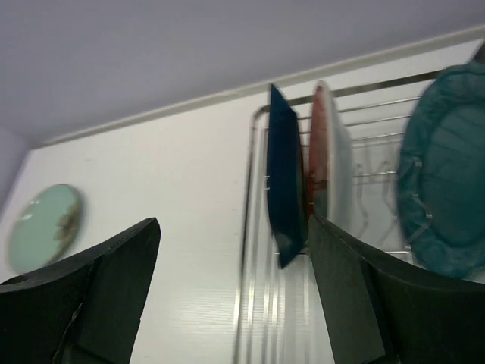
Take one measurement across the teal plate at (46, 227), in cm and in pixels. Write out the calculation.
Real size: about 19.4 cm
Opposite edges: (17, 271), (73, 188)
Apparent size = sqrt((73 - 17)^2 + (271 - 188)^2) = 100 px
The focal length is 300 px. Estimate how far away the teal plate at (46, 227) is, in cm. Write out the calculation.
Distance from the camera = focal length * real size / apparent size = 300 * 19.4 / 100 = 58.2 cm
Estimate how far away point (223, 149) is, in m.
0.552
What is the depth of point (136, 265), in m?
0.118
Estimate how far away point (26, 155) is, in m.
0.803
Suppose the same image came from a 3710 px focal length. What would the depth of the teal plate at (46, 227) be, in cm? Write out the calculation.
Distance from the camera = focal length * real size / apparent size = 3710 * 19.4 / 100 = 719.7 cm
